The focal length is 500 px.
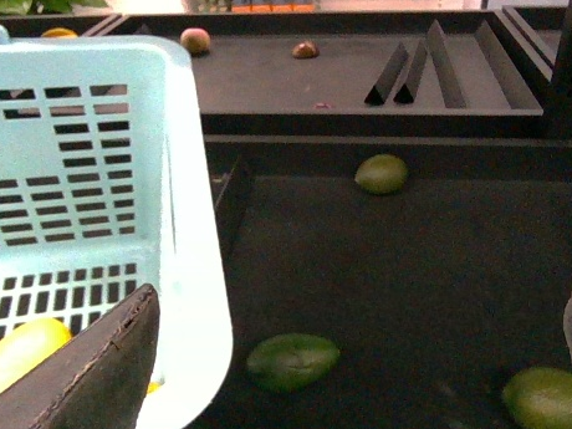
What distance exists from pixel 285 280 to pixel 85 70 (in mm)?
344

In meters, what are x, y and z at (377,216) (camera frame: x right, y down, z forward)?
(0.147, 0.004, 0.790)

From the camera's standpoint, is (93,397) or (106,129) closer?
(93,397)

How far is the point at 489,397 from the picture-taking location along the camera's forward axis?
0.509 m

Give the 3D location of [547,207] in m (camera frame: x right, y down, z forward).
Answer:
(0.428, -0.012, 0.780)

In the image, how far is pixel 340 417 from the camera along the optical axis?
50.9cm

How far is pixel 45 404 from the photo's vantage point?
70 mm

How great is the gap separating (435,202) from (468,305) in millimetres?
235

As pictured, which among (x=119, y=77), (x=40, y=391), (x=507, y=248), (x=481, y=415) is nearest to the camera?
(x=40, y=391)

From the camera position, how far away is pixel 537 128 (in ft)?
2.781

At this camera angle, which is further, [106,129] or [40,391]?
[106,129]

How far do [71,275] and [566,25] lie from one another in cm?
78.8

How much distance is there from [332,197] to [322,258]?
0.174 m

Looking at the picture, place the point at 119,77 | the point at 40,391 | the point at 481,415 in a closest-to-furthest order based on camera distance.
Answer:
the point at 40,391, the point at 119,77, the point at 481,415

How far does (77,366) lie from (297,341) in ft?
1.497

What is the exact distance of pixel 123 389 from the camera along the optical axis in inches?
3.41

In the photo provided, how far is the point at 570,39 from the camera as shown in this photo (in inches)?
29.31

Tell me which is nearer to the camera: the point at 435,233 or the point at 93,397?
the point at 93,397

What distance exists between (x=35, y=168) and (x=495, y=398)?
48.4cm

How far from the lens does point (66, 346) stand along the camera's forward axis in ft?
0.267

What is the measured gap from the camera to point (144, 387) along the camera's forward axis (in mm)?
95

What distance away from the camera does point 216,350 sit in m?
0.189

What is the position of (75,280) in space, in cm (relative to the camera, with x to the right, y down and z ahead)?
(-18.0, 5.6, 43.9)
